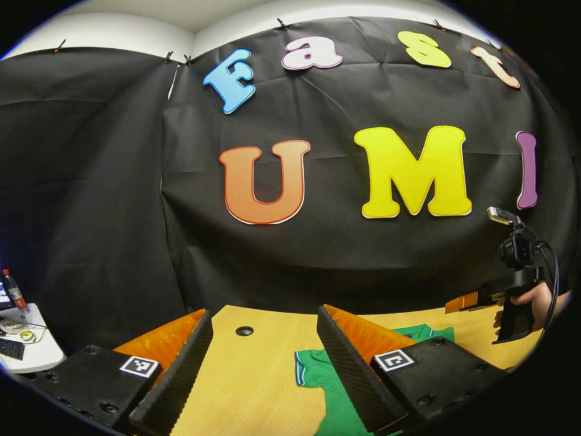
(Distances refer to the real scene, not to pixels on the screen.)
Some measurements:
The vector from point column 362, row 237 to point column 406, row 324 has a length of 34 centimeters.
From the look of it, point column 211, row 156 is 64 centimeters from the camera.
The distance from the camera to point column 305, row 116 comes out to 57 centimeters.
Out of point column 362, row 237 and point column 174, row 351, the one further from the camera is point column 362, row 237.
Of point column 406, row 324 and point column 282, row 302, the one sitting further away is point column 282, row 302.
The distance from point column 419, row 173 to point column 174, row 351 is 70 centimeters.
